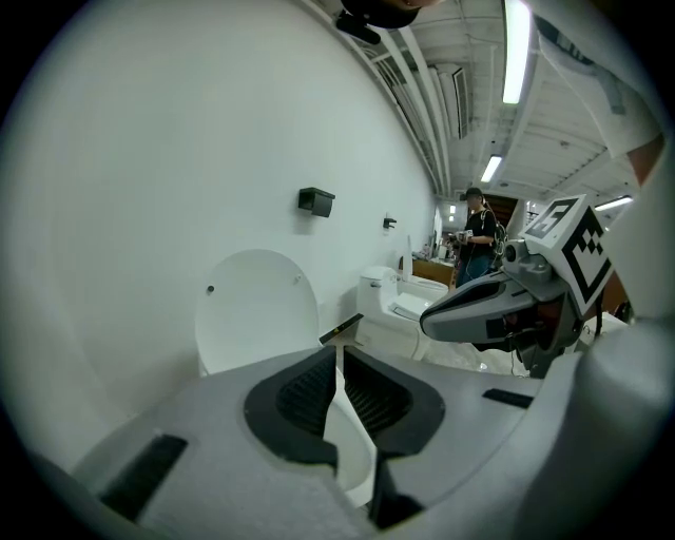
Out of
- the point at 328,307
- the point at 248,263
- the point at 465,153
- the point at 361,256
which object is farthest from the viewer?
the point at 465,153

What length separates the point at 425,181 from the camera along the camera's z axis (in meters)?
3.061

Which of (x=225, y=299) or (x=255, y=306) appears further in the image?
(x=255, y=306)

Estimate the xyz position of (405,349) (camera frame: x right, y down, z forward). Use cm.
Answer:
(50.5, 60.1, 104.6)

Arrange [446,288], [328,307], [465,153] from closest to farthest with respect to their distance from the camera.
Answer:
[328,307]
[446,288]
[465,153]

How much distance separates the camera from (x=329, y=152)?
0.848 meters

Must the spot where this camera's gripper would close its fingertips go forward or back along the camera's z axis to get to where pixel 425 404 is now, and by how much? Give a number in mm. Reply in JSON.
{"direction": "back", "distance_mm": 68}

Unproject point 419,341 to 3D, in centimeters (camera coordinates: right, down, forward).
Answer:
(55.5, 49.4, 95.1)

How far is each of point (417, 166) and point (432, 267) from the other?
1.827 meters

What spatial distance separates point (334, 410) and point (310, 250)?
2.542 ft

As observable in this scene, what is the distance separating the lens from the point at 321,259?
1.005 m

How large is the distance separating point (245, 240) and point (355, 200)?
86.7 centimetres

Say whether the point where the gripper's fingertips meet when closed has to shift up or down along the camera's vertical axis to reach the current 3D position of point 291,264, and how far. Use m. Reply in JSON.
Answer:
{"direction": "up", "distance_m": 0.066}

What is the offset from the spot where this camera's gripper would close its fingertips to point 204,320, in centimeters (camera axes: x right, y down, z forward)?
(-32.0, 6.9, 19.1)

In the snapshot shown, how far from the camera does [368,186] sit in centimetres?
126.1

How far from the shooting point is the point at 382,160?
53.68 inches

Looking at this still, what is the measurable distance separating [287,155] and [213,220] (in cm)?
45.8

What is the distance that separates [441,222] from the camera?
4984 millimetres

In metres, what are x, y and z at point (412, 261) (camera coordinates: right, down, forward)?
(1.142, -0.109, 2.260)

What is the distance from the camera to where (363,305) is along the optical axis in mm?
1168

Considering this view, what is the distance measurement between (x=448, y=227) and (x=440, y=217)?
1.486ft

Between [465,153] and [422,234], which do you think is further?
[422,234]

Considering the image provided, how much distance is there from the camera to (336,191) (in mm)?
982

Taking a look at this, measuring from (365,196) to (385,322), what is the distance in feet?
3.305

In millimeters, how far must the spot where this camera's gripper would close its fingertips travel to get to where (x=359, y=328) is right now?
1282

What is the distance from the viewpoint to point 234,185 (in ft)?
1.709

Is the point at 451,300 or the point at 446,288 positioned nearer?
the point at 451,300
